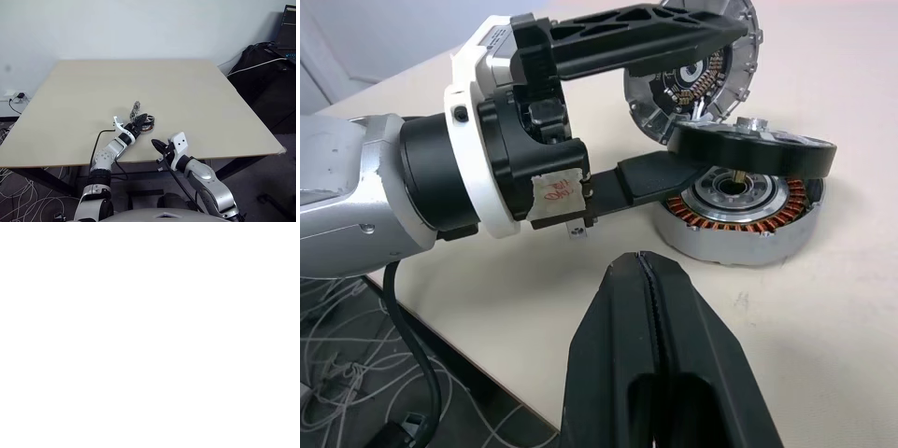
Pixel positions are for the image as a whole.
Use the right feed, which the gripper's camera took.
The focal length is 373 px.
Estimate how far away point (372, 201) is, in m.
0.125
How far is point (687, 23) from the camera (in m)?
0.129
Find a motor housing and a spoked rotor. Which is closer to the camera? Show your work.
Motor housing: at (740, 216), depth ≈ 19.0 cm
Spoked rotor: at (755, 153), depth ≈ 15.2 cm
Comparison: 15.2 < 19.0
Closer: spoked rotor
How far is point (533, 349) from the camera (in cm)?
18.7
